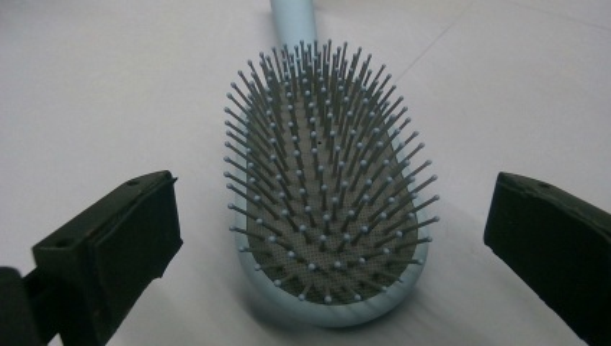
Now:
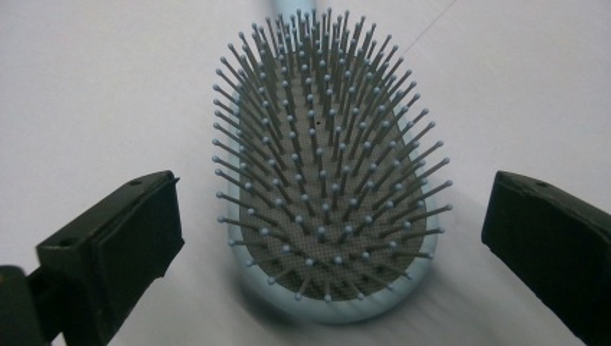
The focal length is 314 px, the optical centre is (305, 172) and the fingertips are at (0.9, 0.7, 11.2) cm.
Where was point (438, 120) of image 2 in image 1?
[428, 141]
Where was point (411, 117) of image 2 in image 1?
[403, 138]
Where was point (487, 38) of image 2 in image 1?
[475, 67]
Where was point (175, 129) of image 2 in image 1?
[184, 146]
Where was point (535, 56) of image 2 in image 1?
[519, 84]
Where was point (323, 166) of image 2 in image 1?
[324, 181]
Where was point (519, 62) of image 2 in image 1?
[504, 89]
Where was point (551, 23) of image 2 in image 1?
[533, 54]
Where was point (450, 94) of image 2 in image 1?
[440, 117]
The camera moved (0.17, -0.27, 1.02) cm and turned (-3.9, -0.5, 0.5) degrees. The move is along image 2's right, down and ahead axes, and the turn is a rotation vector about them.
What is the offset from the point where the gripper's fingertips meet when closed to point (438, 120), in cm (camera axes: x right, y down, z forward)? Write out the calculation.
In image 1: (428, 141)
Lens distortion: small
Corrected for the turn = (428, 141) rotated by (3.9, 0.5, -0.5) degrees = (432, 118)
Shift in x = 432 - 438 = -6 px, too small to triangulate
Depth by eye ≈ 14.4 cm
Right of the camera = (x - centre x) * depth / focal length = (438 - 305) * 14.4 / 314 = 6.1 cm
Down from the camera = (y - centre y) * depth / focal length = (120 - 172) * 14.4 / 314 = -2.4 cm
From the fingertips = (right, down, depth) - fingertips = (6.1, -2.4, 14.4) - (0.9, 0.7, 11.2) = (5.2, -3.1, 3.2) cm
Would the fingertips close on that exact spot? no
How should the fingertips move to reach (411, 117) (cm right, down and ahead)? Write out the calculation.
In image 1: (403, 138)
Lens distortion: small
Corrected for the turn = (403, 138) rotated by (3.9, 0.5, -0.5) degrees = (407, 115)
Shift in x = 407 - 411 = -4 px, too small to triangulate
Depth by eye ≈ 14.5 cm
Right of the camera = (x - centre x) * depth / focal length = (411 - 305) * 14.5 / 314 = 4.9 cm
Down from the camera = (y - centre y) * depth / focal length = (117 - 172) * 14.5 / 314 = -2.5 cm
From the fingertips = (right, down, depth) - fingertips = (4.9, -2.5, 14.5) - (0.9, 0.7, 11.2) = (4.0, -3.2, 3.3) cm
Would the fingertips close on that exact spot? no
